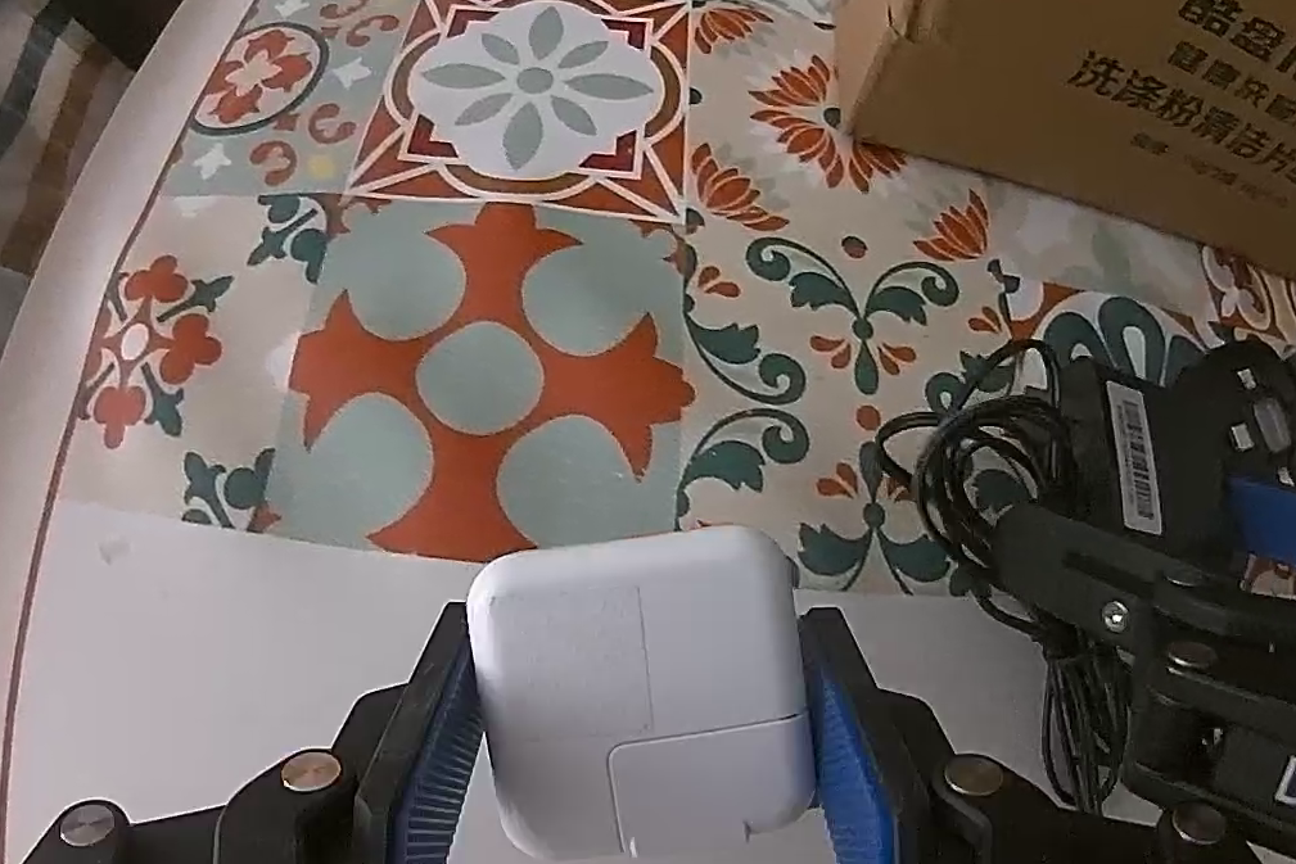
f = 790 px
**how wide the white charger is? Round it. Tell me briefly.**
The true width of the white charger is 0.04m.

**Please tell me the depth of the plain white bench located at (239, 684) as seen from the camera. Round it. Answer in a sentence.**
The distance between the lens and the plain white bench is 0.15m.

